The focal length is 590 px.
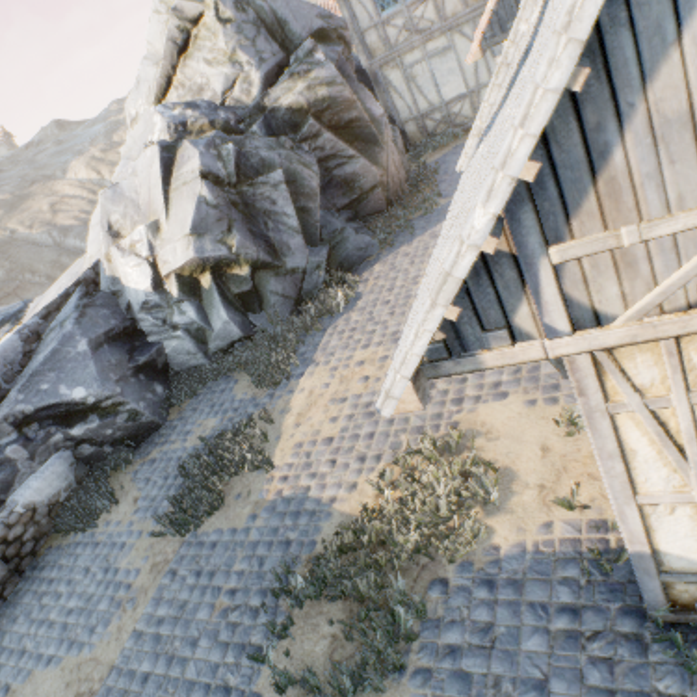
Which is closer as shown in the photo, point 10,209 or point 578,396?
point 578,396

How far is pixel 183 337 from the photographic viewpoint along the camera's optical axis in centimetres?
1333

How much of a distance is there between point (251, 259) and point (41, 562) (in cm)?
757

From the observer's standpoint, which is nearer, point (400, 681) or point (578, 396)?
point (578, 396)

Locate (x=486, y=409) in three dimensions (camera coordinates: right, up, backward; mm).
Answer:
(1789, -852, -8423)

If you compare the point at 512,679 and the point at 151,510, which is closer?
the point at 512,679

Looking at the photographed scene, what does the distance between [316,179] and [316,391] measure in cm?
610

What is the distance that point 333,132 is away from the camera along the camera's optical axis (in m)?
15.5

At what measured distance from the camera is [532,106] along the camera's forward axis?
2812 millimetres

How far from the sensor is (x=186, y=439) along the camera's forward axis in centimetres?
1123

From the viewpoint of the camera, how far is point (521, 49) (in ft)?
23.5

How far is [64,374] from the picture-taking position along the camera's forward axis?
1129 centimetres

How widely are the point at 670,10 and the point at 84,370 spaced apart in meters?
11.1

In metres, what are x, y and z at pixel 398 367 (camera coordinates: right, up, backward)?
(0.29, -0.13, -3.88)

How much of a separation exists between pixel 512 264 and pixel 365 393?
6556 mm

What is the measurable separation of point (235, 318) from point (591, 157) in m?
10.7

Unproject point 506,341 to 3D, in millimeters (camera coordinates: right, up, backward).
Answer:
(926, 35, -3830)

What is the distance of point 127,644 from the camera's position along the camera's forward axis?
739 cm

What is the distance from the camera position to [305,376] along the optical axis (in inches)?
444

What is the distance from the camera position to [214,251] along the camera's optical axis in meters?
13.0

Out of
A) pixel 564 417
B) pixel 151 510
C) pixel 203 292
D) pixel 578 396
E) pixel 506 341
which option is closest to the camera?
pixel 506 341

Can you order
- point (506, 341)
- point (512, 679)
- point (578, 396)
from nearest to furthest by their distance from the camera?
1. point (506, 341)
2. point (578, 396)
3. point (512, 679)

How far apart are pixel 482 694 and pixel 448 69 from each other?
58.2 ft
